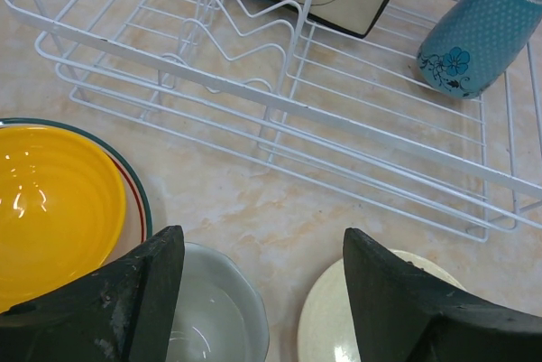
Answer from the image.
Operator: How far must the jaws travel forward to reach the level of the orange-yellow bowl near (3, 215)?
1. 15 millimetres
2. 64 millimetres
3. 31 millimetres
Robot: 2
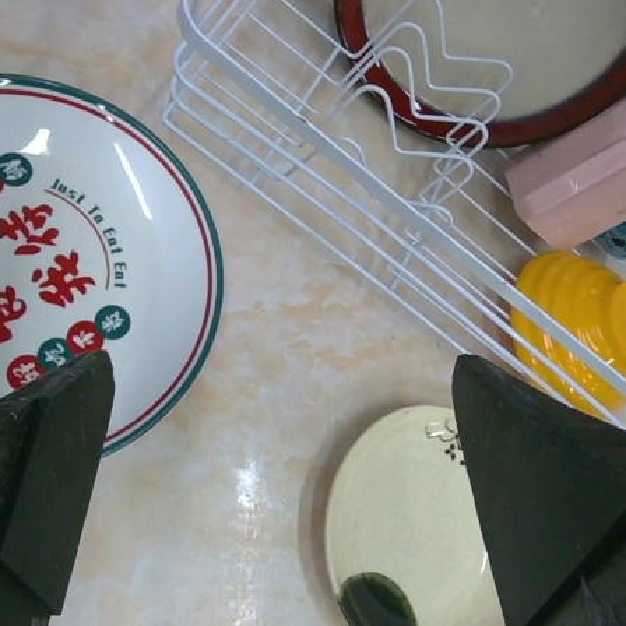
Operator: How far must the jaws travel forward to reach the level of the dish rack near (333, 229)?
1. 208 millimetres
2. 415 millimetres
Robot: 1
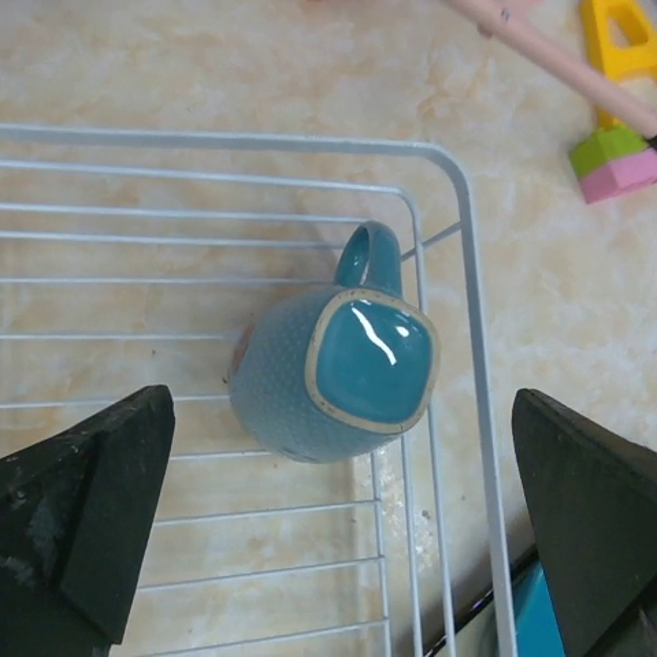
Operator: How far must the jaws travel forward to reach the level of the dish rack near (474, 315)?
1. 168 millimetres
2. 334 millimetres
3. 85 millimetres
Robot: 3
